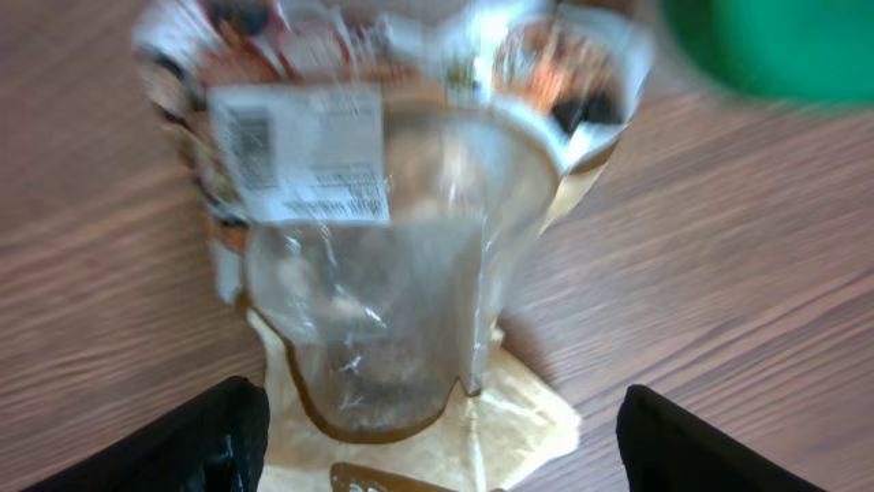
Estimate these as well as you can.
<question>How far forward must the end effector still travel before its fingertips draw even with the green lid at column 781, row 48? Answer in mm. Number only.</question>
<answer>19</answer>
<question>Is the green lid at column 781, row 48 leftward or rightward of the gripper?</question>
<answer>right</answer>
